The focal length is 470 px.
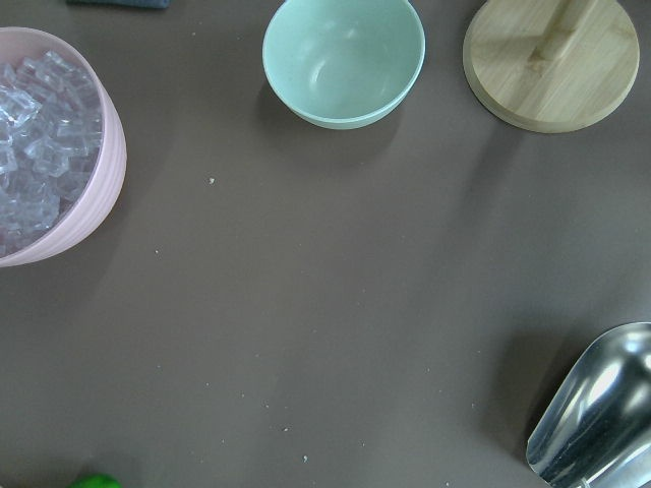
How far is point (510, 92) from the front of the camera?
0.413m

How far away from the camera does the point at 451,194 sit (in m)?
0.413

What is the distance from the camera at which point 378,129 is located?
1.417ft

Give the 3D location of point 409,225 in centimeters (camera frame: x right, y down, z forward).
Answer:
(7.2, -1.5, 41.2)

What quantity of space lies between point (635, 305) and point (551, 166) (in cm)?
13.2

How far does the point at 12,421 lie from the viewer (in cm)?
41.6

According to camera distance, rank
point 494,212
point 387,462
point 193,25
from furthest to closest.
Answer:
1. point 193,25
2. point 494,212
3. point 387,462

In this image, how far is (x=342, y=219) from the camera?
1.376ft

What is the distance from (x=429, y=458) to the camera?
37.4cm

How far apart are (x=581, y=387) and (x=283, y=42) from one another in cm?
36.8

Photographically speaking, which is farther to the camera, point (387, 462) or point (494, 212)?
point (494, 212)

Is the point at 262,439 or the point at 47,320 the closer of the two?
the point at 262,439

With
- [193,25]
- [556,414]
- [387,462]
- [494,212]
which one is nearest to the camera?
[556,414]

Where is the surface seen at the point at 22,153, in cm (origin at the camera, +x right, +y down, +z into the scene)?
(-26.0, -7.7, 40.2)

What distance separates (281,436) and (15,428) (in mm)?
239

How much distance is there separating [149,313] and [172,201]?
105 mm

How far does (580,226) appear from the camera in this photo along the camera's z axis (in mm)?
396

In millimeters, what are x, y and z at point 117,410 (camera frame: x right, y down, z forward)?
(-182, 146, 408)

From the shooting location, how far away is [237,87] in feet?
1.494

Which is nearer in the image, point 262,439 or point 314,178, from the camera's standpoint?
point 262,439

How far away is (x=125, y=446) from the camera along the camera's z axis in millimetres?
401

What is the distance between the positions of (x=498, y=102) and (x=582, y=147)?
82 mm

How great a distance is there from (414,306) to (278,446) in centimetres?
16.2
